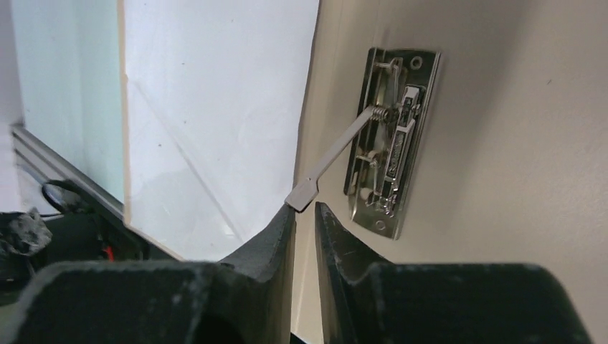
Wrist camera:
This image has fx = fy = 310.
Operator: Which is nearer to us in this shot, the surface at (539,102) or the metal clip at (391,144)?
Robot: The surface at (539,102) is in front.
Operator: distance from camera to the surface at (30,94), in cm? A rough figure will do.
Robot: I'd say 44 centimeters.
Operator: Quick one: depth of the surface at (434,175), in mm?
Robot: Its depth is about 151 millimeters.
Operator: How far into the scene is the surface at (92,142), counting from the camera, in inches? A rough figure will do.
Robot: The surface at (92,142) sits about 14 inches away.
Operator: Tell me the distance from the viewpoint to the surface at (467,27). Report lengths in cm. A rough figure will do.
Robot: 13 centimeters, roughly.
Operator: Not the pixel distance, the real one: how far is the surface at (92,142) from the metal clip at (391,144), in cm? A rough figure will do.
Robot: Close to 35 centimeters.
